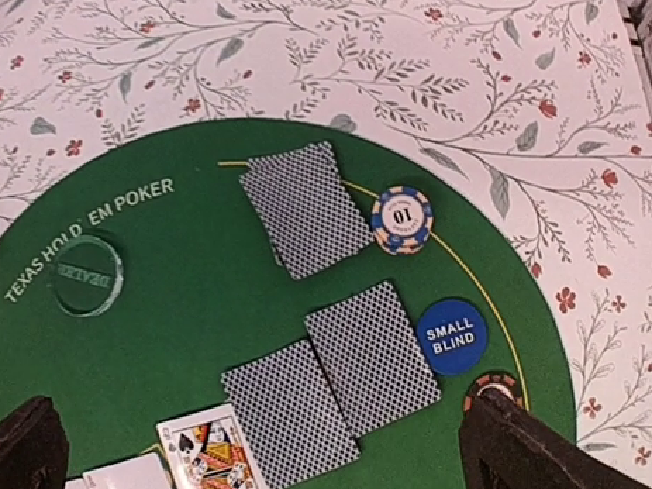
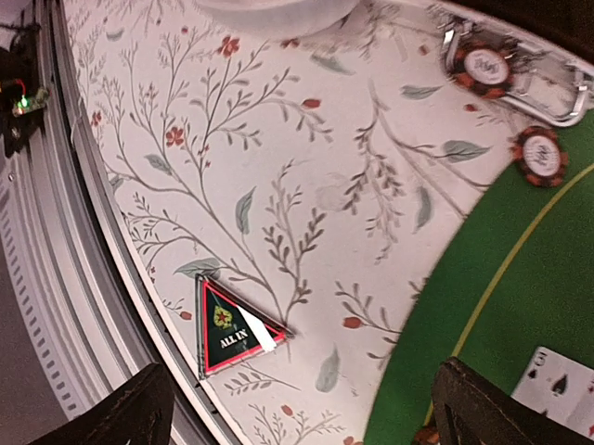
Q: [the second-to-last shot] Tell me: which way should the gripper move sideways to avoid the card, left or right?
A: Right.
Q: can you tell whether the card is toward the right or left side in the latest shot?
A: Right.
